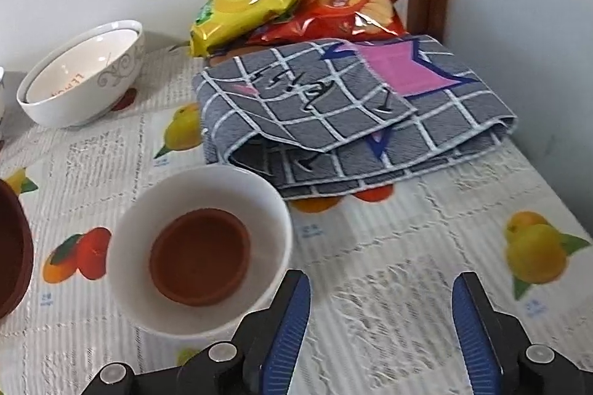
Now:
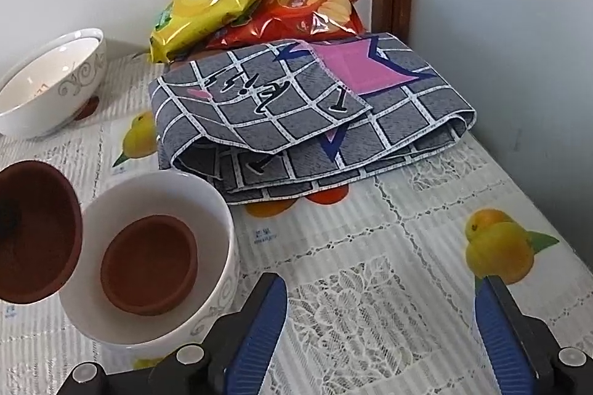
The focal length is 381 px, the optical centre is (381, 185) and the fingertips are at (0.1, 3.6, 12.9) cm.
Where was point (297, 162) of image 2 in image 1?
[345, 161]
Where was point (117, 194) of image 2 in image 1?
[166, 187]
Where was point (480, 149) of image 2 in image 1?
[517, 154]
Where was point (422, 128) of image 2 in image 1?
[465, 132]
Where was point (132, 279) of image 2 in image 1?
[181, 270]
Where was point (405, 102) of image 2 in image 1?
[449, 105]
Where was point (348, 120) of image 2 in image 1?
[394, 121]
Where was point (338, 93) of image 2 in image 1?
[384, 94]
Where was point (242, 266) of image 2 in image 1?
[290, 260]
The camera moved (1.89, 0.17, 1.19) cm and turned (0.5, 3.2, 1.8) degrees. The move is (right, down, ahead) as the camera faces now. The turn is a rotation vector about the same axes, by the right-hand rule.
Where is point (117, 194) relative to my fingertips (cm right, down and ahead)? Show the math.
In image 1: (166, 187)
Lens distortion: too large to triangulate
Estimated depth ≈ 20.9 cm
Right of the camera ≈ -17.5 cm
Down from the camera ≈ 0.6 cm
Offset = (right, down, depth) - fingertips = (-17.5, 0.6, 20.9) - (0.1, 3.6, 12.9) = (-17.6, -3.0, 8.0) cm
Between the fingers? no
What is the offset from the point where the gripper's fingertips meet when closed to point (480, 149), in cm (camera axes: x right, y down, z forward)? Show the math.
In image 1: (517, 154)
Lens distortion: too large to triangulate
Estimated depth ≈ 33.7 cm
Right of the camera ≈ 9.0 cm
Down from the camera ≈ -3.2 cm
Offset = (right, down, depth) - fingertips = (9.0, -3.2, 33.7) - (0.1, 3.6, 12.9) = (8.9, -6.8, 20.8) cm
Between the fingers? no
